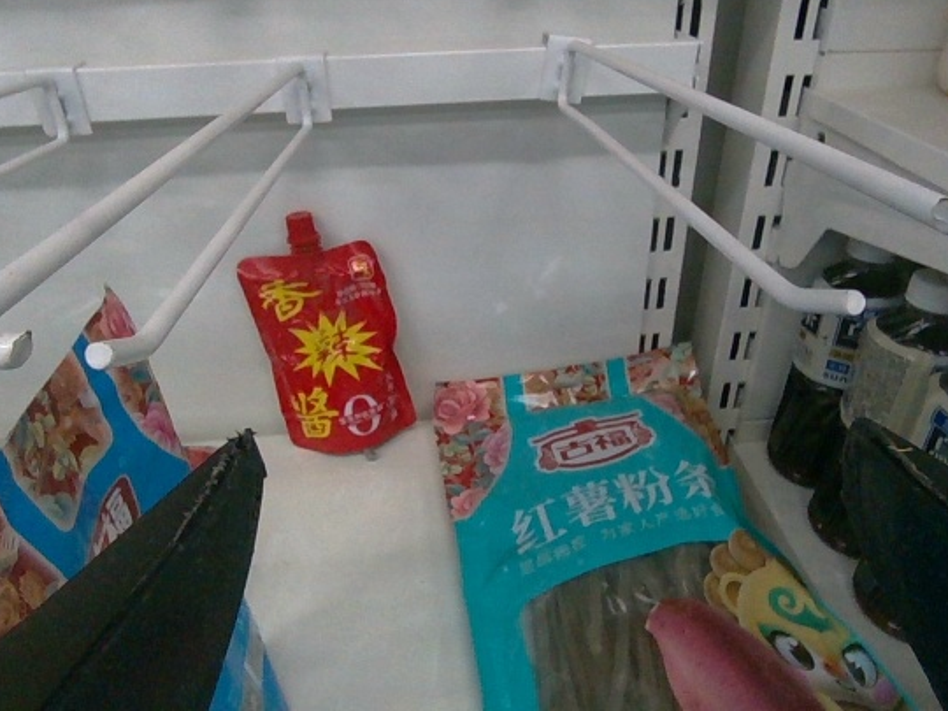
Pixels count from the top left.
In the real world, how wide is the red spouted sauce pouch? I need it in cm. 9.1cm
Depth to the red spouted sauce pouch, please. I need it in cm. 48.3cm
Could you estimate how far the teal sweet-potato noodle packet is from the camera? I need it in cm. 37.4cm
